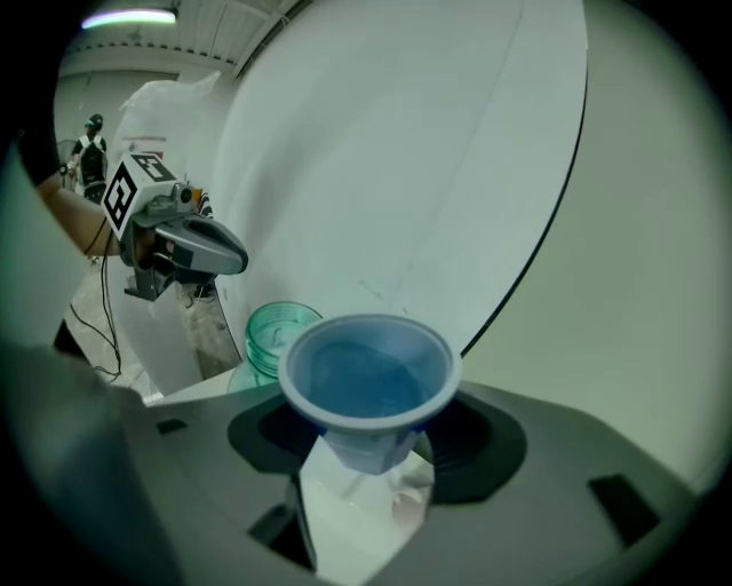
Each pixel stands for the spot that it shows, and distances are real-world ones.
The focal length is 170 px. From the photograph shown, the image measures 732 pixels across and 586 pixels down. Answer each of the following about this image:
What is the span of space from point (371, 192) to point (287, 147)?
312 mm

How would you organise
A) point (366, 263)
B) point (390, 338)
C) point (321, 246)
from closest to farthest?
point (390, 338) < point (366, 263) < point (321, 246)

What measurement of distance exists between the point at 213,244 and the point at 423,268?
224mm

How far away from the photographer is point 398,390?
10.2 cm

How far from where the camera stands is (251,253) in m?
0.502

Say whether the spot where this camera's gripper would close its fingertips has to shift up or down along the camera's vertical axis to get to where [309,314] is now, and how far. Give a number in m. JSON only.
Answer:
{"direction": "up", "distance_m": 0.033}

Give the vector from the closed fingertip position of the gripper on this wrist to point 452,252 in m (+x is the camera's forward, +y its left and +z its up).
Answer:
(0.049, -0.087, 0.091)

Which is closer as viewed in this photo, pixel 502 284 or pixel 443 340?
pixel 443 340

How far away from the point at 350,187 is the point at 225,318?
4.125ft

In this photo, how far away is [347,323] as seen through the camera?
0.321ft

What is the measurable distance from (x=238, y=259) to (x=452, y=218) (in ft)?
0.735

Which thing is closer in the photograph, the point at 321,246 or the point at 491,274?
the point at 491,274

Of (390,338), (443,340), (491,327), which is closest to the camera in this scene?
(443,340)

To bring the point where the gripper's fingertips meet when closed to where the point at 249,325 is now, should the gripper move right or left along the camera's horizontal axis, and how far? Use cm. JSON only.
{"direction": "left", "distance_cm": 8.7}

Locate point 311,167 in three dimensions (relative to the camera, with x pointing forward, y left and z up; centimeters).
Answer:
(26.8, 10.7, 22.8)

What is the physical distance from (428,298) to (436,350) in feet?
0.341

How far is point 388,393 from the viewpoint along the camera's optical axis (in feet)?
0.340

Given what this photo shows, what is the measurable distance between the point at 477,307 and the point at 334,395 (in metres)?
0.143

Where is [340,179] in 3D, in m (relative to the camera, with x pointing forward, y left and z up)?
(0.231, 0.045, 0.170)

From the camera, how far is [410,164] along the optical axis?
6.57 inches

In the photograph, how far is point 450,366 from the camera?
69mm

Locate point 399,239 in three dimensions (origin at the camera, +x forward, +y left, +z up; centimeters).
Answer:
(19.0, -3.4, 5.9)

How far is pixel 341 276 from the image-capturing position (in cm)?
25.4

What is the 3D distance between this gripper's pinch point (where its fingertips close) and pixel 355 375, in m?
0.004

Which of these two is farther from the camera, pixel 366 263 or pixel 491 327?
pixel 366 263

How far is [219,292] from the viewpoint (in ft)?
3.361

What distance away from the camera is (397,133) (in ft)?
0.548
